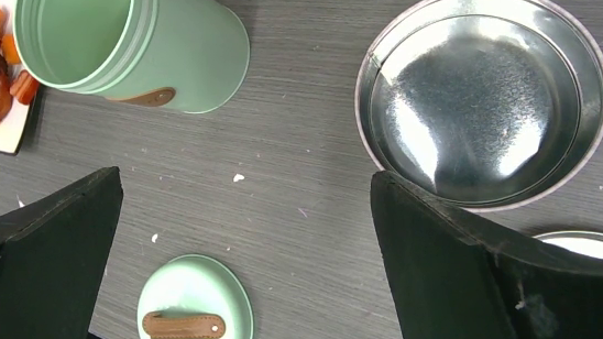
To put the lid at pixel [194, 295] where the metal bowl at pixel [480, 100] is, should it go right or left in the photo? right
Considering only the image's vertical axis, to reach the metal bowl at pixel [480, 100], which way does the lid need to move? up
